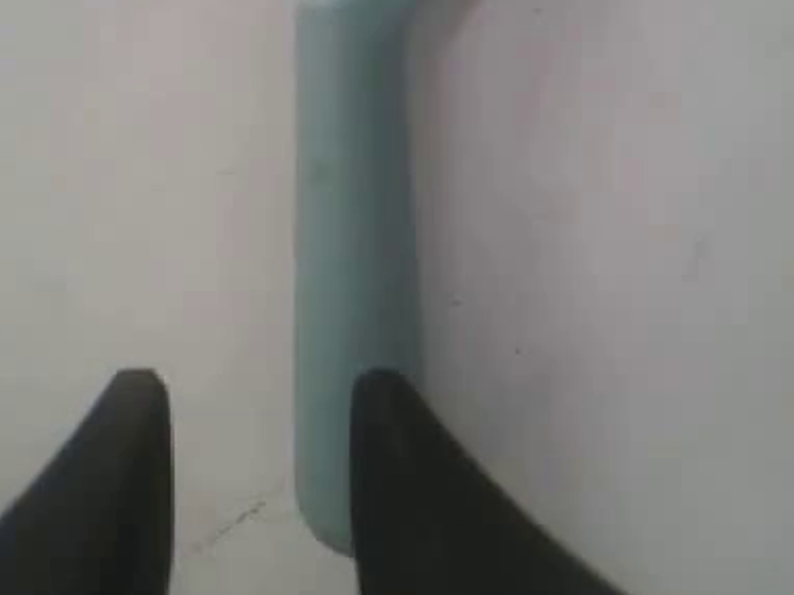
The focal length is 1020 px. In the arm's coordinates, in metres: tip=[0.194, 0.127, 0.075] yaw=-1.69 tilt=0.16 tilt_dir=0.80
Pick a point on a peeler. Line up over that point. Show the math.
Peeler: pixel (354, 219)
Where the gripper would land: (293, 324)
Error right in the picture ≈ 0.010 m
Error up in the picture ≈ 0.020 m
Picture right, in the arm's axes = (cos(yaw), sin(yaw)) = (cos(-1.69), sin(-1.69)) = (-0.119, -0.993)
Picture up, in the arm's axes = (-sin(yaw), cos(yaw)) = (0.993, -0.119)
Move = error right × picture right + error up × picture up = 0.010 × (-0.119, -0.993) + 0.020 × (0.993, -0.119) = (0.019, -0.012) m
New position = tip + move = (0.194, 0.127) + (0.019, -0.012) = (0.213, 0.115) m
Distance to move = √(0.019² + (-0.012)²) = 0.022 m
Lined up already (within 0.02 m)? 0.022 ≥ 0.02, so no
